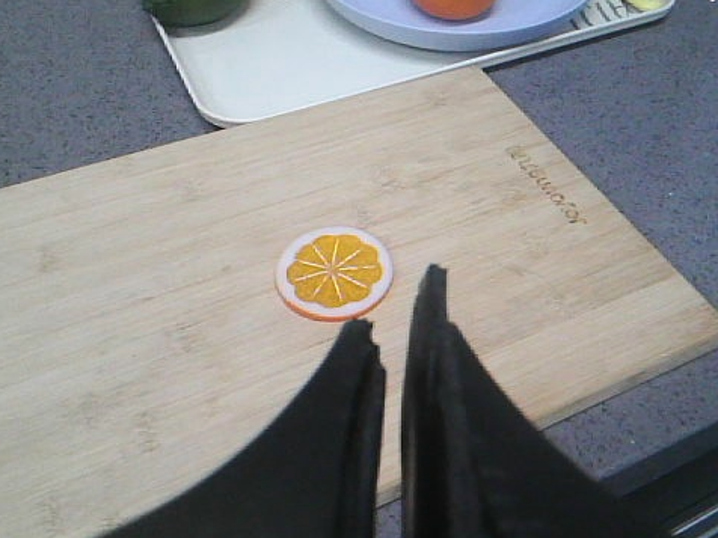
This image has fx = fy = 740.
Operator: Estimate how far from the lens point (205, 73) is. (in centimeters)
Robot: 50.0 cm
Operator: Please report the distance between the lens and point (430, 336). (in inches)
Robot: 4.4 in
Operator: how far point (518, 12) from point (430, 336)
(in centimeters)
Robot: 49.3 cm
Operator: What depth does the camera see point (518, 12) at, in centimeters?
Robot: 54.5 cm
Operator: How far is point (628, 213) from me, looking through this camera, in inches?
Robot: 15.9 in
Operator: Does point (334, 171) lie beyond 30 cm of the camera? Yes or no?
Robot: yes
